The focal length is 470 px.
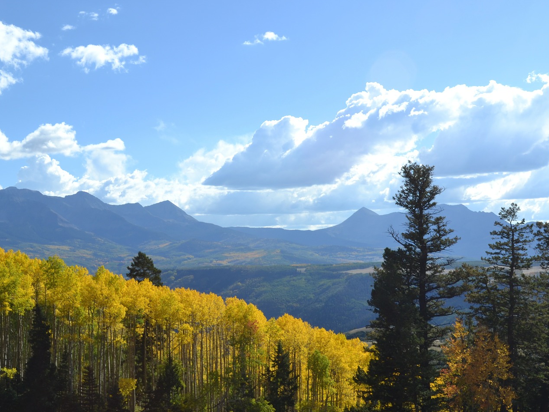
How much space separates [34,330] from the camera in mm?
41149

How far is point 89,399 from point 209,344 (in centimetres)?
3438

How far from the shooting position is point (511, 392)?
109 ft

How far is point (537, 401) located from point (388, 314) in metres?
15.1

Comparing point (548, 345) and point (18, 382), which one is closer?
point (548, 345)

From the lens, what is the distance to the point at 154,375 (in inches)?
2168

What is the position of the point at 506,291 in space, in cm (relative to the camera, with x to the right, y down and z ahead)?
(1792, 659, 3573)

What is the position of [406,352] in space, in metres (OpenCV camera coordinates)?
(8.44, 9.34, 29.45)

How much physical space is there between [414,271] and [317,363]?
1698 inches

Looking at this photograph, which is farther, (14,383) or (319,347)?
(319,347)

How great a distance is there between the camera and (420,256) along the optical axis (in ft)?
105

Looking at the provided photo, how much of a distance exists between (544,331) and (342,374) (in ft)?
155

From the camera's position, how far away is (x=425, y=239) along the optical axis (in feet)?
106

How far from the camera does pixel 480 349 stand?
3414cm

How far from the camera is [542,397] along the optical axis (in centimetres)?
3455

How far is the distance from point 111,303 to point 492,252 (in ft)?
114

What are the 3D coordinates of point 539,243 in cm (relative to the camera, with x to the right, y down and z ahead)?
(2257, 325, 3951)

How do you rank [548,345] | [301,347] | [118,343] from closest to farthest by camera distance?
[548,345] < [118,343] < [301,347]

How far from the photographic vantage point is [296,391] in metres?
64.5

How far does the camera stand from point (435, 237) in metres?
32.1

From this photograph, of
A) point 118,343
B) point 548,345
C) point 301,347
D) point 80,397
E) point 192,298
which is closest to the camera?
point 548,345

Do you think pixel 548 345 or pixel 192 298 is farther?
pixel 192 298

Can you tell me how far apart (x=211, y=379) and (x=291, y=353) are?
71.5ft
